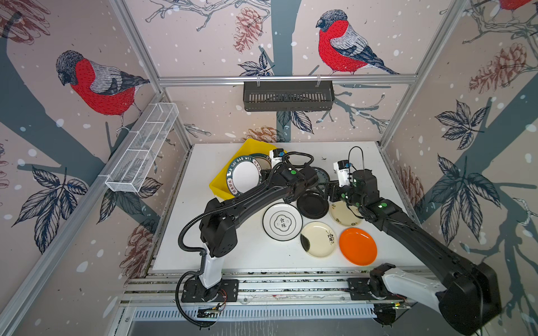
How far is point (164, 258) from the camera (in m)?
0.829
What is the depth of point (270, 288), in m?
0.761
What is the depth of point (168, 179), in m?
1.148
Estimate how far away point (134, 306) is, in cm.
72.3
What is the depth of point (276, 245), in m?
0.853
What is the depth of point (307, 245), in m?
0.848
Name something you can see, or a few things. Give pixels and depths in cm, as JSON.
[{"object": "white plate green clover motif", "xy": [282, 221], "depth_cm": 92.0}, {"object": "cream plate black brushstroke", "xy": [318, 239], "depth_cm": 86.6}, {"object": "black glossy plate", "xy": [312, 204], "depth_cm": 96.5}, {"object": "orange plate", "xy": [359, 247], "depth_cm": 83.8}, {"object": "white wire mesh basket", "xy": [149, 131], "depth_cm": 87.2}, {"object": "aluminium base rail", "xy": [150, 296], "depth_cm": 74.0}]
